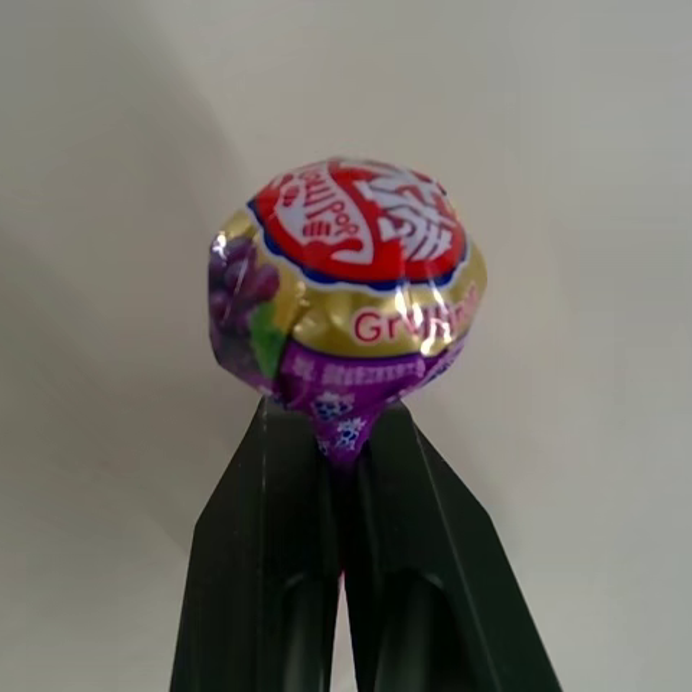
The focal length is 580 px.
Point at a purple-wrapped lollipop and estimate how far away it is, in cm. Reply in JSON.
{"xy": [339, 294], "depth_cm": 6.0}
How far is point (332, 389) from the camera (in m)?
0.06
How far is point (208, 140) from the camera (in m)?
0.10
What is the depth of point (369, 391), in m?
0.06
